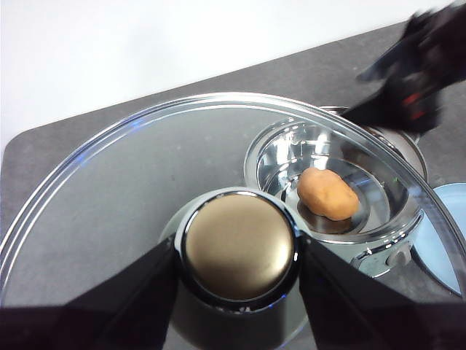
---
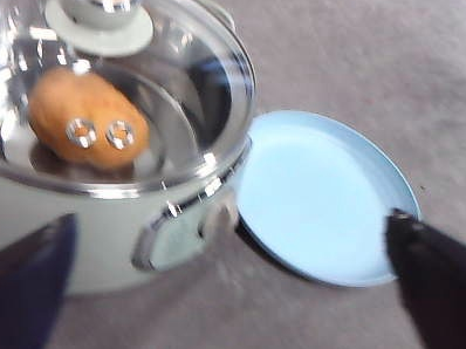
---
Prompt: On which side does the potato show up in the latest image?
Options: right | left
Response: left

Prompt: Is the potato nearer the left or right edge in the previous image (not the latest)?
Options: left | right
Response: right

